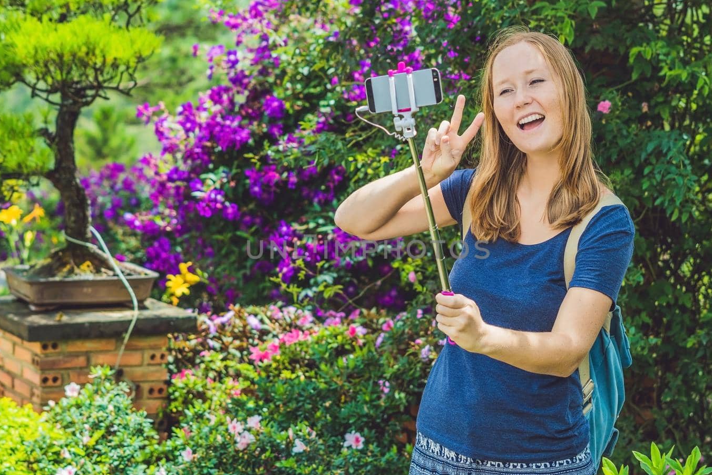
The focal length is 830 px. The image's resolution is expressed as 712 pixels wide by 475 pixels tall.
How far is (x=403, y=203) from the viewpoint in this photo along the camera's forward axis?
167cm

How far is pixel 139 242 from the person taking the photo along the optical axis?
5393 mm

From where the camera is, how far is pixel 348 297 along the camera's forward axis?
3.84m

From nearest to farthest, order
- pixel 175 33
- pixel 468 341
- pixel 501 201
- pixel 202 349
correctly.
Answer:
pixel 468 341
pixel 501 201
pixel 202 349
pixel 175 33

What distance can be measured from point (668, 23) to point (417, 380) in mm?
1453

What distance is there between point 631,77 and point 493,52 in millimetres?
1273

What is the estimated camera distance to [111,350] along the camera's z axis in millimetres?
3255

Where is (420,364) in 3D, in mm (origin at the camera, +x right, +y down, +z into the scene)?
(224, 443, 2879)

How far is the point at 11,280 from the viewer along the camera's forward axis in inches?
137

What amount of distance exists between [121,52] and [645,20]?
1873 mm

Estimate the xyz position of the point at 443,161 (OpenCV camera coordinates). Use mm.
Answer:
(162, -140, 1533)

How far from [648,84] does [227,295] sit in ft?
8.24

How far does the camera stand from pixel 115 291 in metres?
3.36

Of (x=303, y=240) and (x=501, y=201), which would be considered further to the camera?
(x=303, y=240)

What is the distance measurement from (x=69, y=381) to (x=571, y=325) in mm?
2382

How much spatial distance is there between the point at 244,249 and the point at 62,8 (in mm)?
1571

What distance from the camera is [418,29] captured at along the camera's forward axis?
2.80m

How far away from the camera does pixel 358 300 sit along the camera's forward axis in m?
4.04

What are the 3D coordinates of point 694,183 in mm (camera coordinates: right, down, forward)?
(1015, -161, 2476)

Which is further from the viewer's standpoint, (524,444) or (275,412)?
(275,412)

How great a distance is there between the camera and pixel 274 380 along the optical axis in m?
3.08

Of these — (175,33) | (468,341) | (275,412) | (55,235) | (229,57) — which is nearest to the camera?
(468,341)

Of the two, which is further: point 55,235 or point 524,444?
point 55,235
